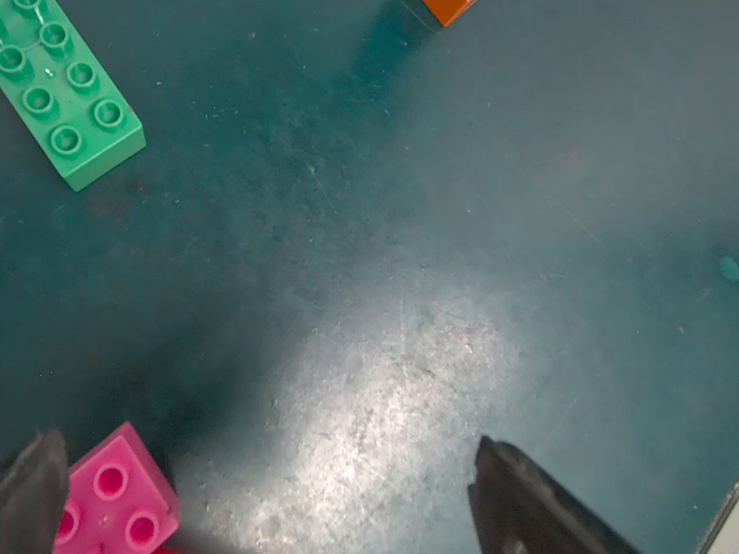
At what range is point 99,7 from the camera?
144mm

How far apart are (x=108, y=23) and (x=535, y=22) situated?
0.651 feet

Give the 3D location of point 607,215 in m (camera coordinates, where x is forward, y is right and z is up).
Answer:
(0.230, 0.106, 0.028)

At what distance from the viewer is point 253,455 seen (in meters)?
0.158

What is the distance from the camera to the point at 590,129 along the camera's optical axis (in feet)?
0.762

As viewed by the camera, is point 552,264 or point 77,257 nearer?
point 77,257

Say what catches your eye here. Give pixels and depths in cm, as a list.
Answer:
- pink brick (117, 511): 12.4 cm

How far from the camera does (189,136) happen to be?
0.510ft

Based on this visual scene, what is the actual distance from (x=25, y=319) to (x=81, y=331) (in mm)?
19

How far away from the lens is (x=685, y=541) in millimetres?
228

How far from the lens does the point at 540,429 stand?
0.205 meters

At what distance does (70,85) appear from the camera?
125 mm

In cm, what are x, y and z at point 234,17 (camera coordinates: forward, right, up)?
(16.6, -5.5, 10.1)

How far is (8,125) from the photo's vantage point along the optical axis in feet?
0.425

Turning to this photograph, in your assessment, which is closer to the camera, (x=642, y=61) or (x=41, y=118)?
(x=41, y=118)

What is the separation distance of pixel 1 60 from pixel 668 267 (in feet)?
0.949

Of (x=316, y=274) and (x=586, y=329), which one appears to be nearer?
(x=316, y=274)

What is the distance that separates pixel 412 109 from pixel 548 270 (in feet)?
0.289
